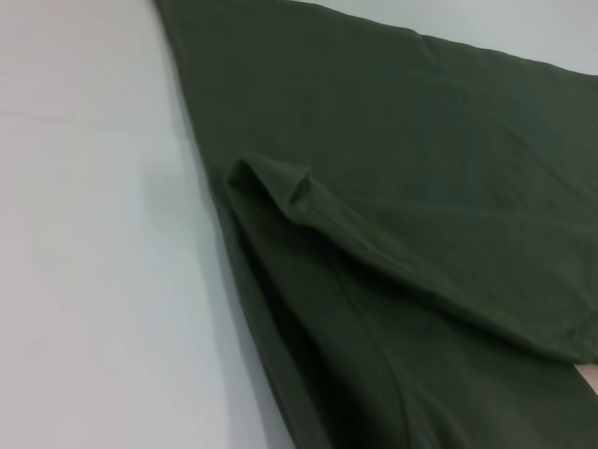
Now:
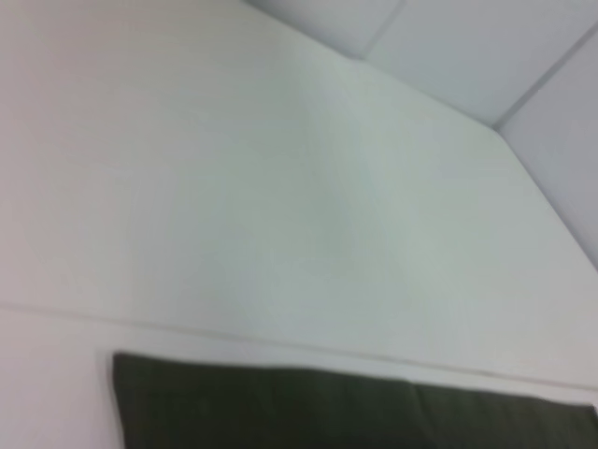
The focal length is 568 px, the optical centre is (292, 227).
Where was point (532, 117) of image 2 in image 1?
out of view
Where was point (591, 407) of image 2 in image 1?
out of view
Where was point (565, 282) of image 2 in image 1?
out of view
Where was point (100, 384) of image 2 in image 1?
[198, 200]
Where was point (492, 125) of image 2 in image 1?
out of view
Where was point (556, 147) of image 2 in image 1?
out of view
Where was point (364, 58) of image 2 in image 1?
out of view
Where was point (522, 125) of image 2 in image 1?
out of view
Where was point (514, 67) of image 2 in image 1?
out of view
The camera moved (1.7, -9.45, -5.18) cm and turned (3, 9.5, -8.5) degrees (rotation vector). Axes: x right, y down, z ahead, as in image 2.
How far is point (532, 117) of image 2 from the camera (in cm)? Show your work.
In image 1: out of view, so can't triangulate
Depth ≈ 106.6 cm
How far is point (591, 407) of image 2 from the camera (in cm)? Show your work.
In image 1: out of view, so can't triangulate
Depth ≈ 61.1 cm
